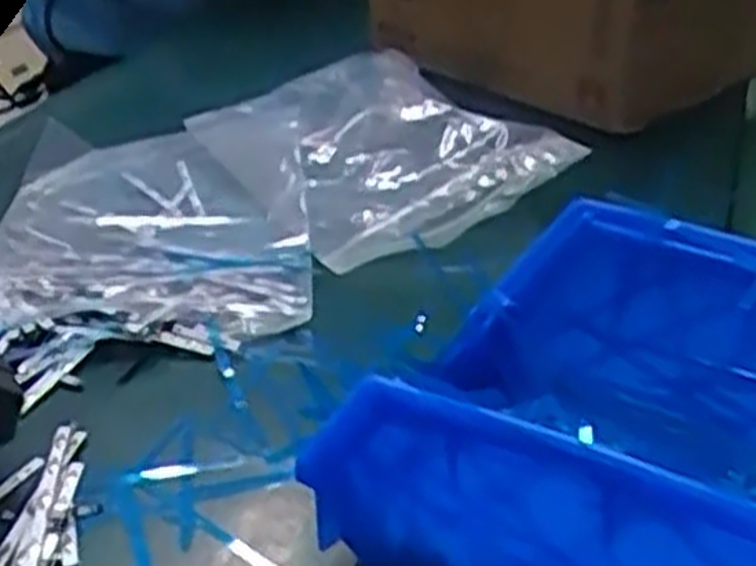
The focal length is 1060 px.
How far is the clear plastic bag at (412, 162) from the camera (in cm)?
51.0
